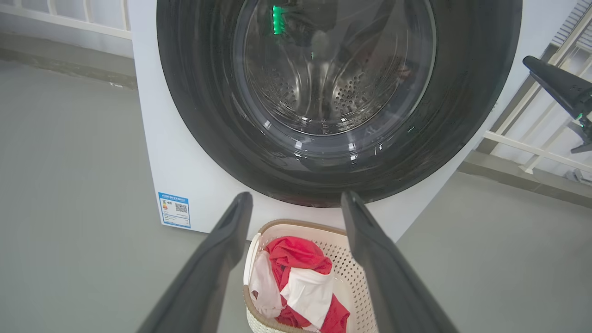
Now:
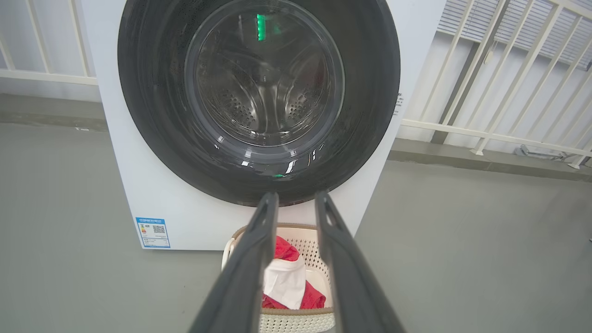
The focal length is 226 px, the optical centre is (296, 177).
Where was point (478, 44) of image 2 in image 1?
[556, 49]
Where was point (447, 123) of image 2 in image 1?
[502, 132]
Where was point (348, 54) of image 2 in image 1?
[443, 36]
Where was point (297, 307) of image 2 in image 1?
[320, 323]
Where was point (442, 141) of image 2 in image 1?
[489, 151]
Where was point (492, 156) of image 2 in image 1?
[541, 176]
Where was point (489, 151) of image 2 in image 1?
[539, 170]
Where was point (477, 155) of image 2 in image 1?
[526, 173]
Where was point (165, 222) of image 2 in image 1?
[188, 202]
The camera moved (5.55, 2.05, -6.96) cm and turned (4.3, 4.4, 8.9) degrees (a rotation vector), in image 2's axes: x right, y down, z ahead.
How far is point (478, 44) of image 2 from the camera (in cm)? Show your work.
In image 1: (556, 49)
Lens distortion: too large to triangulate
Depth by eye ≈ 116.9 cm
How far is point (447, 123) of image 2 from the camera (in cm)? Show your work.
In image 1: (502, 132)
Lens distortion: too large to triangulate
Depth by eye ≈ 140.5 cm
